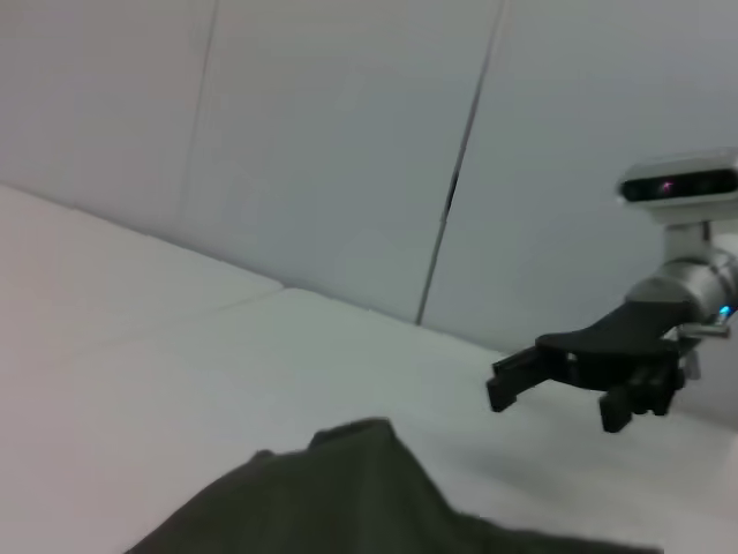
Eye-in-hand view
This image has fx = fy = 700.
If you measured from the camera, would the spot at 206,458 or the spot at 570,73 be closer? the spot at 206,458
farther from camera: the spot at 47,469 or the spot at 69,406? the spot at 69,406
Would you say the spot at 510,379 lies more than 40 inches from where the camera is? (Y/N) N
